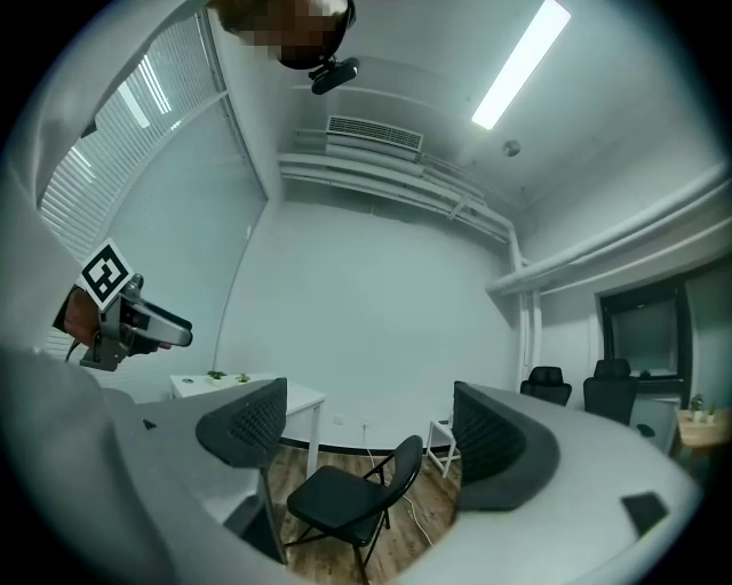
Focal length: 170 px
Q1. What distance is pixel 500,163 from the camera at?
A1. approximately 149 centimeters

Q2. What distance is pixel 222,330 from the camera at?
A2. approximately 120 centimeters

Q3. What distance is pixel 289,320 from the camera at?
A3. approximately 157 centimeters

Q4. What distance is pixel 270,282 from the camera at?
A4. approximately 162 centimeters

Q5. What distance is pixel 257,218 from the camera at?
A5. approximately 145 centimeters

